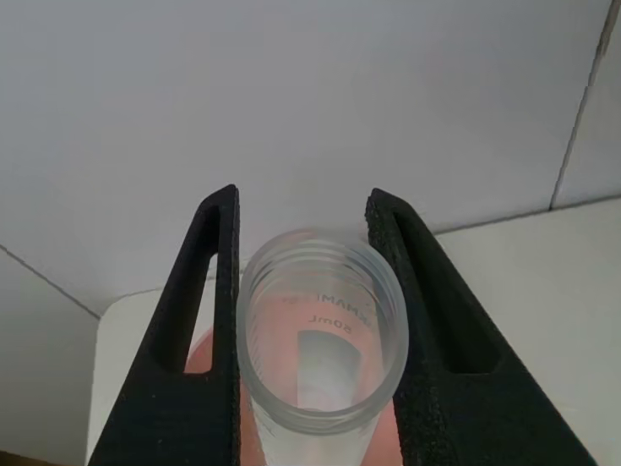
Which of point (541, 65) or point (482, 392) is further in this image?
point (541, 65)

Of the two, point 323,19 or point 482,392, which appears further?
point 323,19

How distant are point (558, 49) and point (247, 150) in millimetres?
179

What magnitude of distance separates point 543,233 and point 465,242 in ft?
0.187

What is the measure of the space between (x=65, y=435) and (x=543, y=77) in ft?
2.791

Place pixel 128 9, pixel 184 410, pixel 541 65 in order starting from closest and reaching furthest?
pixel 184 410 → pixel 128 9 → pixel 541 65

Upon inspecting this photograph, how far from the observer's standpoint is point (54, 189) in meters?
0.327

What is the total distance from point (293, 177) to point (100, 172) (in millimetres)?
122

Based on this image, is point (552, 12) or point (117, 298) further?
point (117, 298)

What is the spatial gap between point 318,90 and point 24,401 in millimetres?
608

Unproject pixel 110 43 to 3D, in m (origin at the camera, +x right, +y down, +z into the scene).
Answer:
(-0.094, -0.089, 0.246)

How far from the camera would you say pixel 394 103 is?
0.317 metres

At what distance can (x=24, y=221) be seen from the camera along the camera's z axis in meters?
0.348

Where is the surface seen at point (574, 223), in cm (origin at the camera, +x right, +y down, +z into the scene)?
(19.7, -0.7, 42.9)

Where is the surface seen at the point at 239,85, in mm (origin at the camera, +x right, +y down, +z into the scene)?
(-38, -77, 284)

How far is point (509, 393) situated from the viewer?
7.6 cm

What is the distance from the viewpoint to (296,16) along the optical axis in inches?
10.03

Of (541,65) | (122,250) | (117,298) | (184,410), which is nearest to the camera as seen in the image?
(184,410)

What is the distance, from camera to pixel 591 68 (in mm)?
321

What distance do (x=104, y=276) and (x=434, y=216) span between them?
0.877 ft

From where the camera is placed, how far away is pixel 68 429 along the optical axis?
818 millimetres

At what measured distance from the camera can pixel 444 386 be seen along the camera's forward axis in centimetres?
7.7

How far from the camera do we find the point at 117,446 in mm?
67
